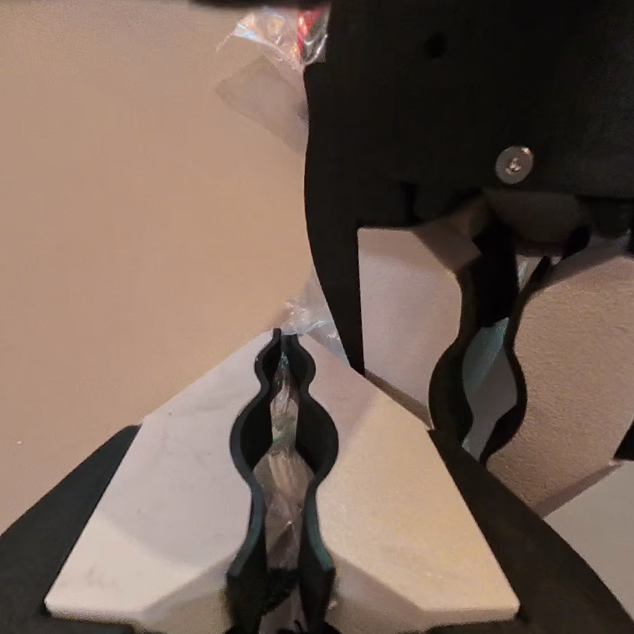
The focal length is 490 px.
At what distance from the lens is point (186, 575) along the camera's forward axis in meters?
0.062

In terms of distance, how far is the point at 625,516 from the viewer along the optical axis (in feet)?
0.582

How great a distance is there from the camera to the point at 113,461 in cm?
8.1

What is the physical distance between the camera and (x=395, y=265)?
111mm

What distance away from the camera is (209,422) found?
0.092m

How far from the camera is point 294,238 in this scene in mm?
210

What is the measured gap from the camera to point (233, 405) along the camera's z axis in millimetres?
98

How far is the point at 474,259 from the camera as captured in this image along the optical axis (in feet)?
0.357

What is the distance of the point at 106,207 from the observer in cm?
20.3
